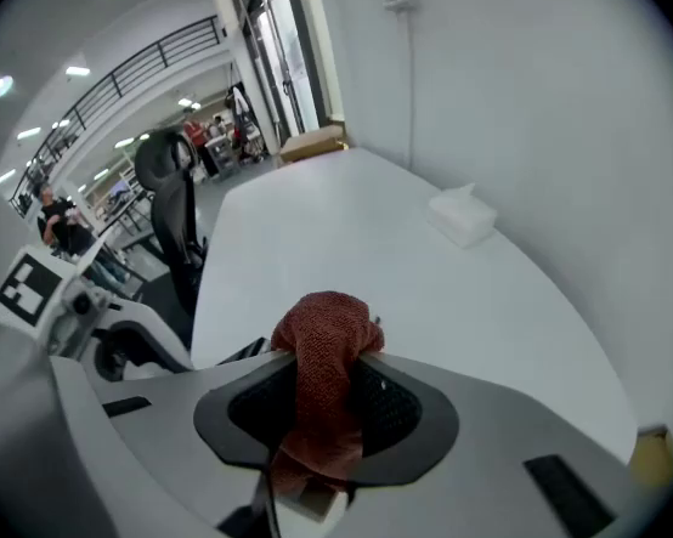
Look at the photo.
nearer the camera, the point at column 493, row 329 or the point at column 222, row 344 = The point at column 493, row 329.
straight-line distance the point at column 247, row 123 to the point at column 192, row 131 = 1.21 m.
sensor-to-point at column 247, row 123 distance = 2.73 m.
the point at column 192, row 131 depth estimate = 2.56 m.
distance camera to the point at column 444, row 364 = 0.19 m.
measured depth of the point at column 316, row 259 = 0.32 m.
